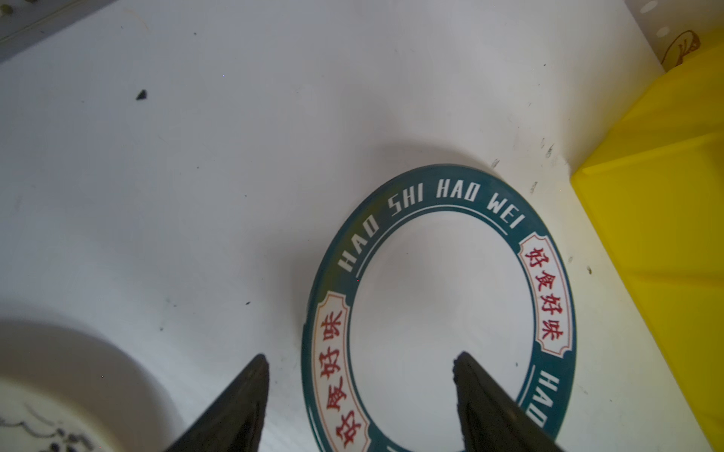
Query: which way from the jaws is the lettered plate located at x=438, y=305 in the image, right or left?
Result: right
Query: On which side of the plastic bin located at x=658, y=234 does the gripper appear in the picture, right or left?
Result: left
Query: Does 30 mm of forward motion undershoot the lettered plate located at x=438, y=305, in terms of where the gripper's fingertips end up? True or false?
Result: true
